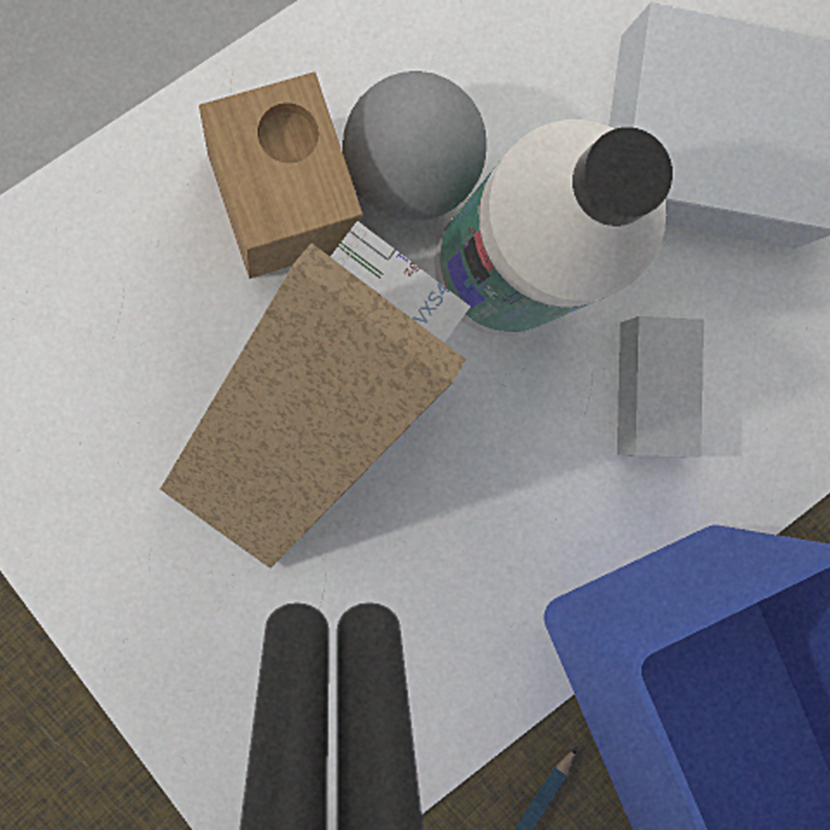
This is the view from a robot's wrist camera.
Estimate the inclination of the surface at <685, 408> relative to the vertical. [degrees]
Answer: 90 degrees
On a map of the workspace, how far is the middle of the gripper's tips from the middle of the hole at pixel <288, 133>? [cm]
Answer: 15.7 centimeters
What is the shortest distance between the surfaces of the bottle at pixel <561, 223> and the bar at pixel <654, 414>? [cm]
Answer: 3.2 centimeters
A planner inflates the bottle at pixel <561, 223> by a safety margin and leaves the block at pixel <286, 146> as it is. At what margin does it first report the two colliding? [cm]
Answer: 4.3 centimeters
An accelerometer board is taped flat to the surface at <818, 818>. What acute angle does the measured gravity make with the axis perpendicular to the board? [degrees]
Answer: 0 degrees
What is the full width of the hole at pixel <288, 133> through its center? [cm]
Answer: 2.6 centimeters
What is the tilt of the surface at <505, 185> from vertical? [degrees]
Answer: 34 degrees
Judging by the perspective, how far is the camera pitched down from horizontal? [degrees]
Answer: 80 degrees
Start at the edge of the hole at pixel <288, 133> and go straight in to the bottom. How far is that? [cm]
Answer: 1.0 centimeters
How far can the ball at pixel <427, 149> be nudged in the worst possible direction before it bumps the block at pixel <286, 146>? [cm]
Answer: 0.6 centimeters
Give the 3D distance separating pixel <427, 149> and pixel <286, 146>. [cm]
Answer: 6.1 centimeters
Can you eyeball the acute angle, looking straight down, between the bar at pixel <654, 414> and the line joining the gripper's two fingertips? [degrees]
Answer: 88 degrees
